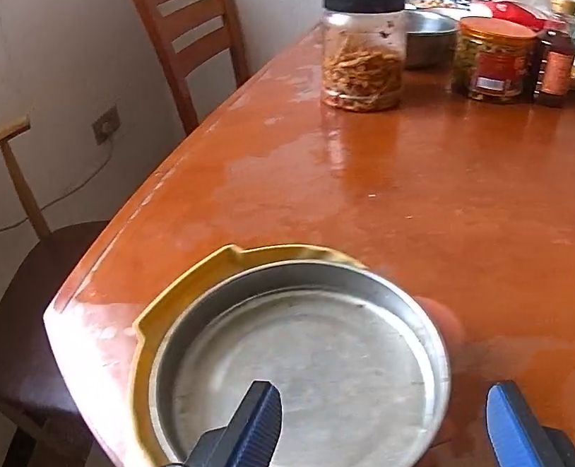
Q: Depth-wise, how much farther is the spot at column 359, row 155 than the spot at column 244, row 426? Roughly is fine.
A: 31 centimetres farther.
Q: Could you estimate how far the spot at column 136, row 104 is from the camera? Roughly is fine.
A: 134 centimetres.
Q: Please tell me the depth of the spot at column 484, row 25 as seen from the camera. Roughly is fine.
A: 46 centimetres, roughly.
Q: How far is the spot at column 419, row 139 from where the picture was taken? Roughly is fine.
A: It's 42 centimetres away.
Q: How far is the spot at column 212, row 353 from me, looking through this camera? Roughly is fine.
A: I'd estimate 22 centimetres.
